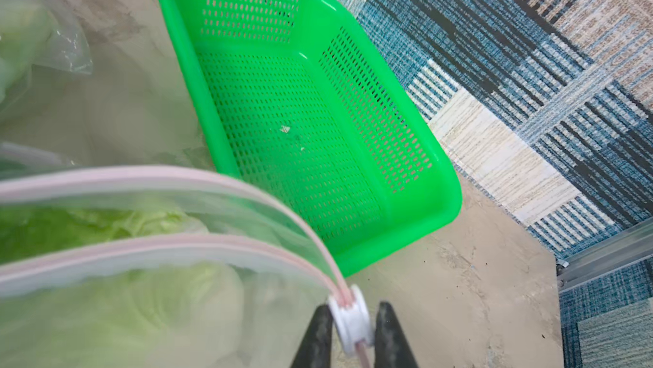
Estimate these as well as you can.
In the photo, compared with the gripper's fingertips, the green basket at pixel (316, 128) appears higher.
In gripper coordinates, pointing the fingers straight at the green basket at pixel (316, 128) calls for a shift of 6 cm to the left and 10 cm down.
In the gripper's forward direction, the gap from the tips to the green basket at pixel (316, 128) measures 36 cm.
